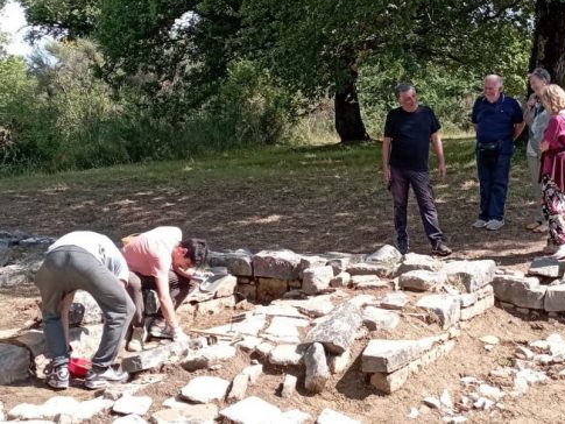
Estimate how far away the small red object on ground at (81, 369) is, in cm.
512.1
